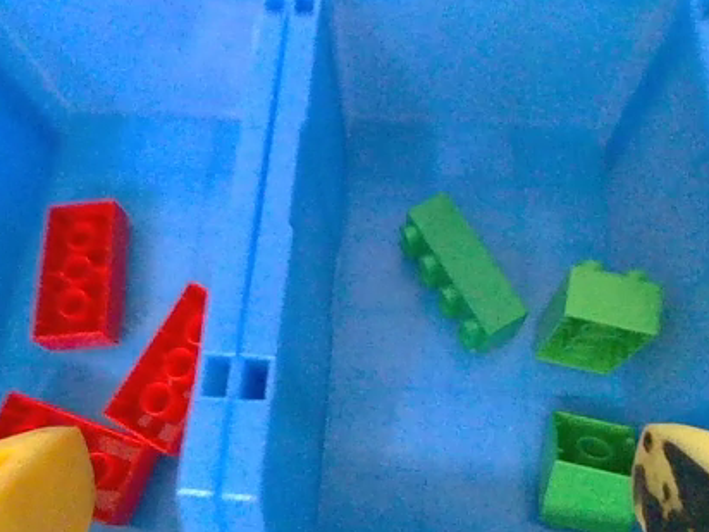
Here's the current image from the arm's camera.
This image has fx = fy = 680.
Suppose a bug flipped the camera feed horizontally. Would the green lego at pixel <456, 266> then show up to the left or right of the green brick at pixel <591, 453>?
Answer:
right
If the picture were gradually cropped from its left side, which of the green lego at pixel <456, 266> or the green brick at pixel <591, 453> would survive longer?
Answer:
the green brick
